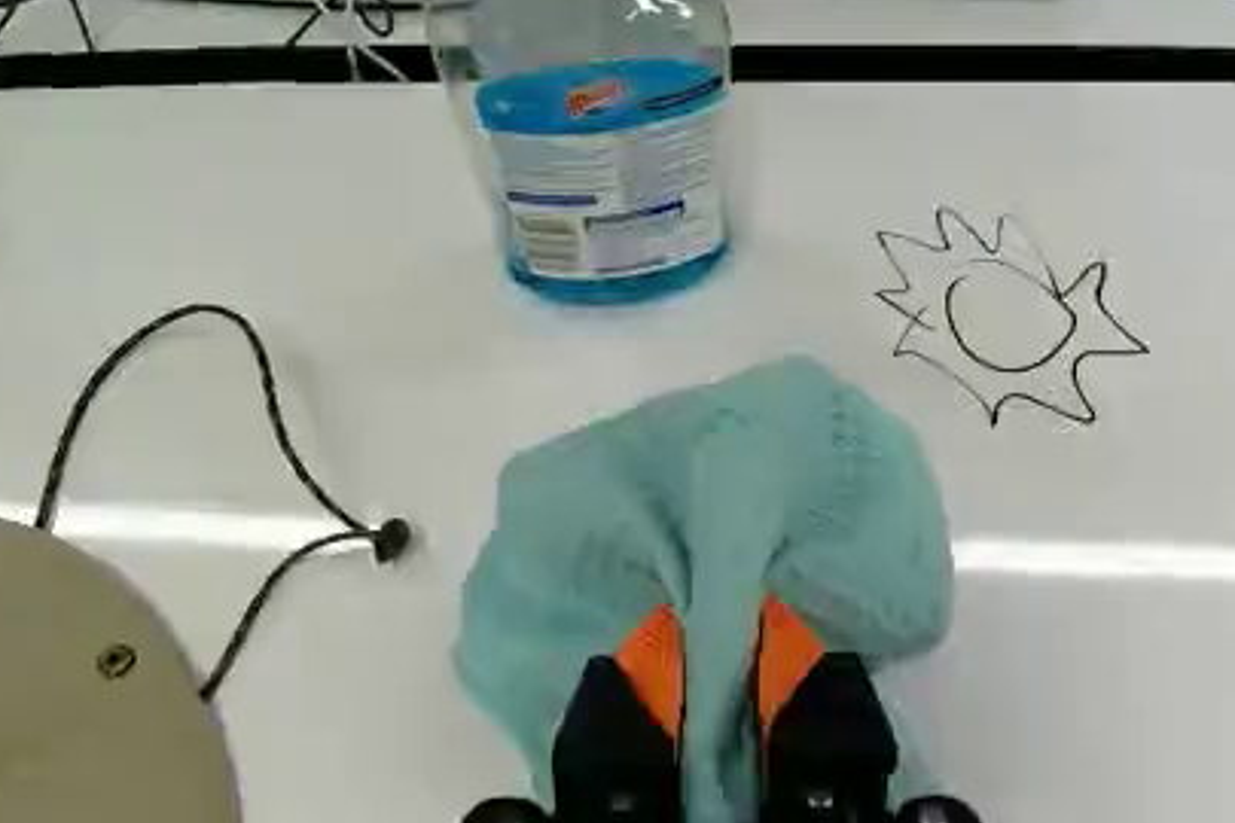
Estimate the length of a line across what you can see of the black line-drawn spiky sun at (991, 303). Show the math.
Actual size ≈ 11.8 cm
Edges: (893, 233), (1084, 370)
Apparent size = sqrt((1084 - 893)^2 + (370 - 233)^2) = 235 px
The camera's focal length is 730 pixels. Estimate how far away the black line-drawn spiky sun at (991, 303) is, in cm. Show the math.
Distance = focal length * actual size / apparent size = 730 * 11.8 / 235 = 36.7 cm
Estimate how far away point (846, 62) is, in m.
0.440
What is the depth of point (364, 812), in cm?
25.9
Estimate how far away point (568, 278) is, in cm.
33.8
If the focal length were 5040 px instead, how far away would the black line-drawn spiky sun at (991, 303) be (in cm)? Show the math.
Distance = focal length * actual size / apparent size = 5040 * 11.8 / 235 = 253.1 cm
